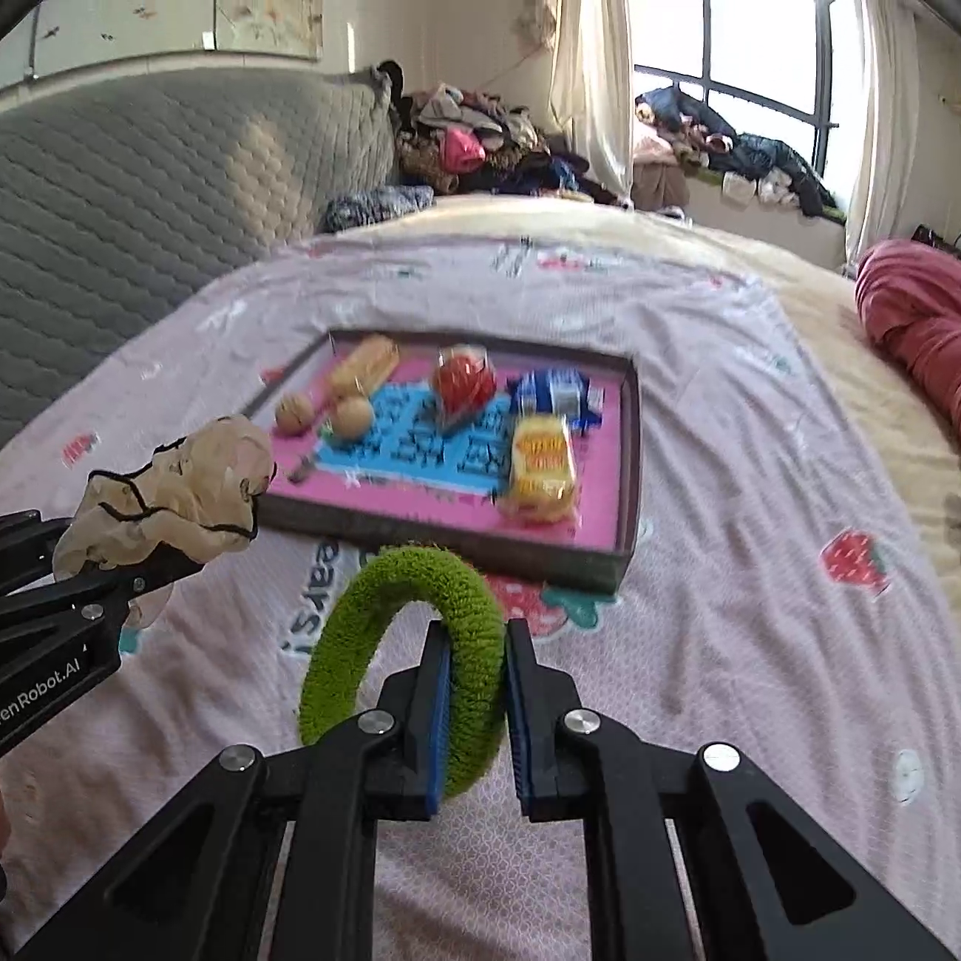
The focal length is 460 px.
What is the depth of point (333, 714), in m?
0.13
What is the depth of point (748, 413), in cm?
36.0
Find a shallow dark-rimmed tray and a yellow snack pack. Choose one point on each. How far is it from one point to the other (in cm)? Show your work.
Shallow dark-rimmed tray: pixel (456, 531), depth ≈ 24.5 cm
Yellow snack pack: pixel (542, 465), depth ≈ 27.8 cm
Offset in the image plane ≈ 6.5 cm
Depth offset = 27.8 − 24.5 = 3.3 cm
Total distance = √(offset in the image plane² + depth offset²) = √(6.5² + 3.3²) = 7.3 cm
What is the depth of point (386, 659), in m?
0.22
